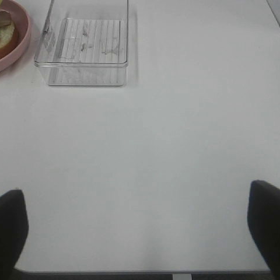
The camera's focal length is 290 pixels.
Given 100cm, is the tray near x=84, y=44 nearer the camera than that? Yep
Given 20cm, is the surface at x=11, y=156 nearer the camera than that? Nope
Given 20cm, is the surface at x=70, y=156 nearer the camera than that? Nope
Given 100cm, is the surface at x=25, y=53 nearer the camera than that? Yep
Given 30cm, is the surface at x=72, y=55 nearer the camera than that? Nope
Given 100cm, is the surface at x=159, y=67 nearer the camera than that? Yep
